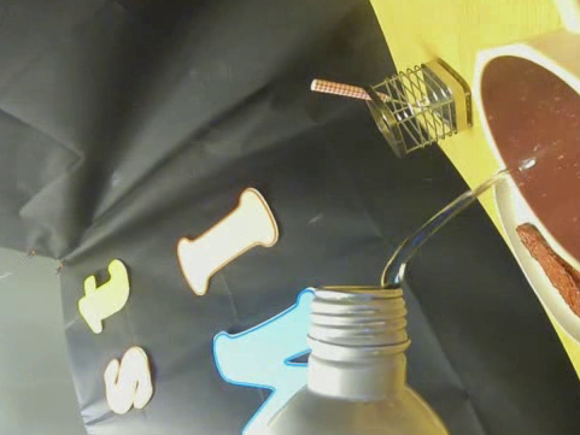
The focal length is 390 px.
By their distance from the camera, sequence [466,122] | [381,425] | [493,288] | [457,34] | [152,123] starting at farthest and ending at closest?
[152,123] → [493,288] → [466,122] → [457,34] → [381,425]

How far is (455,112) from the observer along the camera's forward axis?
39.7 centimetres

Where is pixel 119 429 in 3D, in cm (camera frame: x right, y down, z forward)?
(-50.7, 62.7, 87.7)

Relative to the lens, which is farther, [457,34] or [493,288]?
[493,288]

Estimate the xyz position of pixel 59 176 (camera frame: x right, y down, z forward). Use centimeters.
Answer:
(-65.4, -17.0, 98.8)

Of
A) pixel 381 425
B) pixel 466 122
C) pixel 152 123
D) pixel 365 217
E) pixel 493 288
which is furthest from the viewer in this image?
pixel 152 123

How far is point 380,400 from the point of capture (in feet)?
0.293

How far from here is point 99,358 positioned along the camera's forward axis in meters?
1.030

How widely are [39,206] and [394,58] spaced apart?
3.499 ft

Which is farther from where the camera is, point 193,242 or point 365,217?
point 193,242

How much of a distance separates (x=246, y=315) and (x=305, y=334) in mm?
152

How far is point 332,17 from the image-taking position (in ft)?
2.500

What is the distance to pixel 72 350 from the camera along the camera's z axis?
1.135m

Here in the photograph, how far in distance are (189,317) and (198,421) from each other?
10.61 inches

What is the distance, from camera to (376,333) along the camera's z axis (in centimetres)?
9.3

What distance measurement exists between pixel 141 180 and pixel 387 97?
830 millimetres

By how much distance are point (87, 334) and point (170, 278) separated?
17.82 inches

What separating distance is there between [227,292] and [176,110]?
0.516 metres

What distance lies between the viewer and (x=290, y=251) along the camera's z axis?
0.783m

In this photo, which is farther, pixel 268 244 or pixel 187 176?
pixel 187 176

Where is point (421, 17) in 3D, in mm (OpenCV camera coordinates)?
(126, -262, 367)

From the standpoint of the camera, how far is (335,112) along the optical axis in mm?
893

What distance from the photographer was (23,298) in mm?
1389
